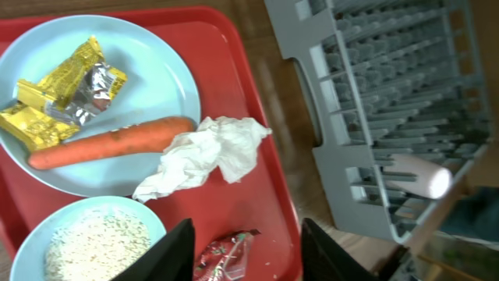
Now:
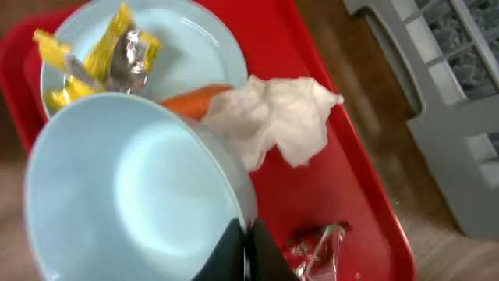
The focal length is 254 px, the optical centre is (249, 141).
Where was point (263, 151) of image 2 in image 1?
[208, 172]
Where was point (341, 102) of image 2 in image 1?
[269, 133]
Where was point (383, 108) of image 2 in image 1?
[298, 137]
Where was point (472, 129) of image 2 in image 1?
[350, 163]
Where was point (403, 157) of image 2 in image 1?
[307, 175]
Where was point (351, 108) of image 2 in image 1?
[276, 137]
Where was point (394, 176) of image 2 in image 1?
[300, 189]
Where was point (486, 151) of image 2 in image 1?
[356, 177]
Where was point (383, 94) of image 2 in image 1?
[299, 126]
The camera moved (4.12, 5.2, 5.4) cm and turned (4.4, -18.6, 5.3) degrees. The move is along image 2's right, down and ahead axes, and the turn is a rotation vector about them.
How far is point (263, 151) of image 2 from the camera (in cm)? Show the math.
Match in image 1: (208, 172)
Lens distortion: small
Corrected for the turn = (208, 172) rotated by (-4.4, 18.6, -5.3) degrees = (295, 192)
Parallax in y = 192 - 151 = 41 px
Pixels from centre = 192 - 141 = 51 px
Depth = (focal length · move down - pixels from centre · move ahead) / parallax = (254 · 5.2 - 51 · 5.4) / 41 = (1320.8 - 275.4) / 41 = 1045.4 / 41 = 25.5 cm
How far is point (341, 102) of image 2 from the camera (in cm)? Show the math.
Match in image 1: (269, 133)
Lens distortion: small
Corrected for the turn = (269, 133) rotated by (-4.4, 18.6, -5.3) degrees = (357, 147)
Parallax in y = 147 - 102 = 45 px
Pixels from centre = 147 - 141 = 6 px
Depth = (focal length · move down - pixels from centre · move ahead) / parallax = (254 · 5.2 - 6 · 5.4) / 45 = (1320.8 - 32.4) / 45 = 1288.4 / 45 = 28.6 cm
